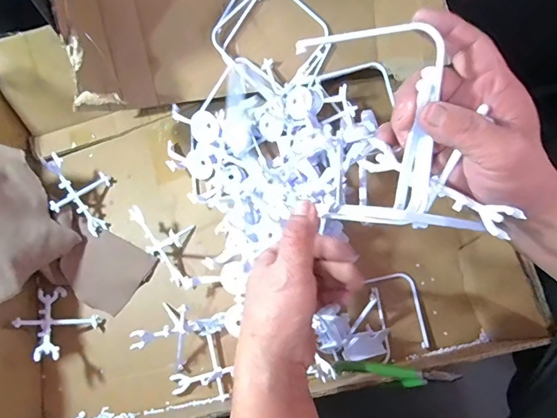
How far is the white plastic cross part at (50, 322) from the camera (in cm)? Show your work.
Edge pixels: (33, 361), (101, 316)
True size ~ 9.8 cm
Size in the image = sqrt((101 - 33)**2 + (361 - 316)**2) = 82 px
Focal length ~ 390 px
Distance from the camera = focal length * true size / size in the image = 390 * 9.8 / 82 = 46.6 cm
